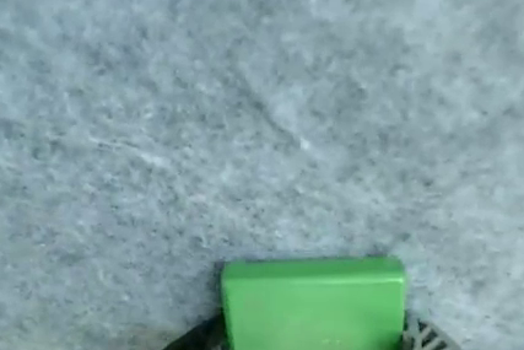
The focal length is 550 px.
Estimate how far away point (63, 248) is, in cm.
11.5
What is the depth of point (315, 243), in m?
0.11
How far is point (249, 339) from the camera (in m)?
0.12
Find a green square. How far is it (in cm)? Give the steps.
Pixel: (315, 326)
Edges: (230, 339), (400, 334)
Span in pixels = sqrt((400 - 230)**2 + (339 - 334)**2) = 170 px
Real span ~ 3.6 cm
Distance from the camera = focal length * real span / span in pixels = 550 * 3.6 / 170 = 11.6 cm
